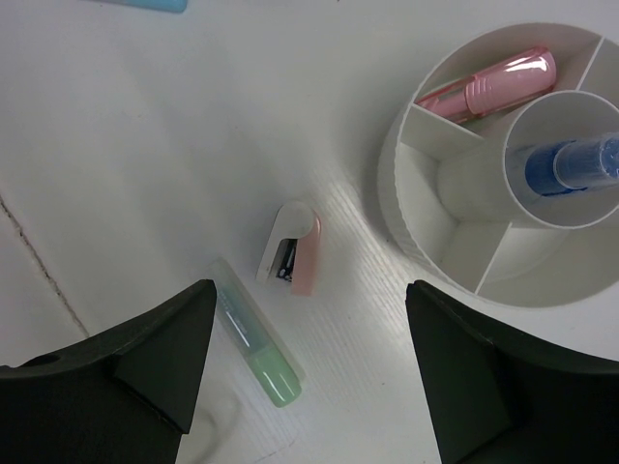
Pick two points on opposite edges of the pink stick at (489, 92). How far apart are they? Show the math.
Actual size ≈ 2.6 cm
Edges: (480, 71), (498, 111)
Size in pixels = √((498 − 480)² + (111 − 71)²) = 44 px
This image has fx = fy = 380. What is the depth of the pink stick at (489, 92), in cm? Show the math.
Depth = focal length × actual size ÷ size in pixels = 380 × 2.6 ÷ 44 = 22.5 cm
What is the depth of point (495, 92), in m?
0.22
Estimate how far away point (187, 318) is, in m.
0.12
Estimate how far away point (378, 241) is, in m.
0.29
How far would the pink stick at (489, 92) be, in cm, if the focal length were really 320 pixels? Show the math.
Depth = focal length × actual size ÷ size in pixels = 320 × 2.6 ÷ 44 = 18.9 cm
